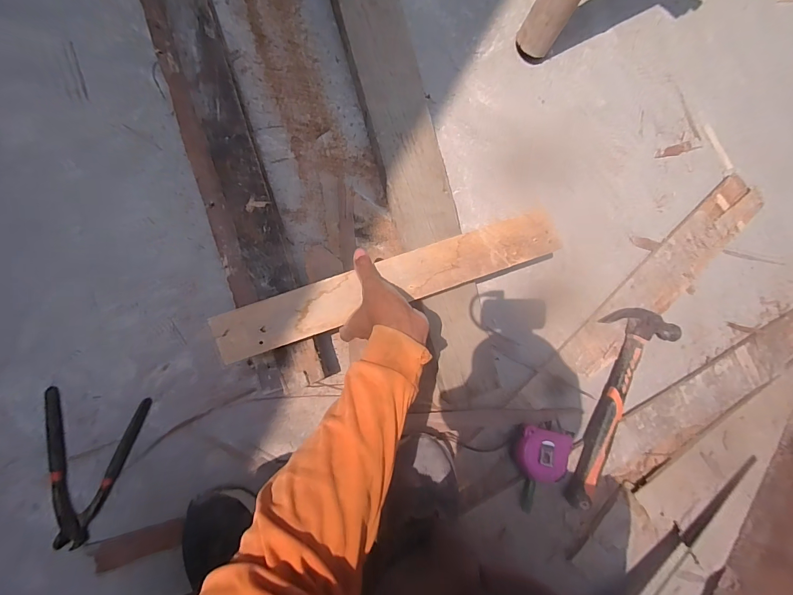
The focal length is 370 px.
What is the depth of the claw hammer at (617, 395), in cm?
58.2
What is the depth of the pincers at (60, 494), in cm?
51.7
